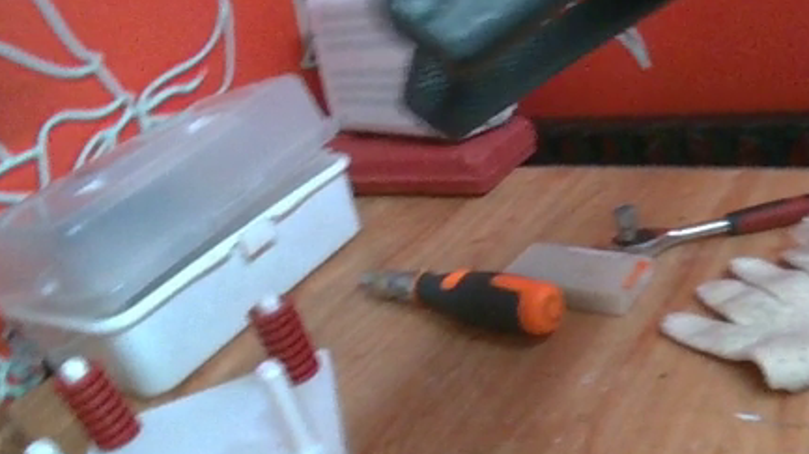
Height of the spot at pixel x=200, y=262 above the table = 72 millimeters
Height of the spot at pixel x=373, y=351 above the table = 0 millimeters
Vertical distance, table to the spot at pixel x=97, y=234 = 122 millimeters
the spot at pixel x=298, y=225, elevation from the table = 48 millimeters
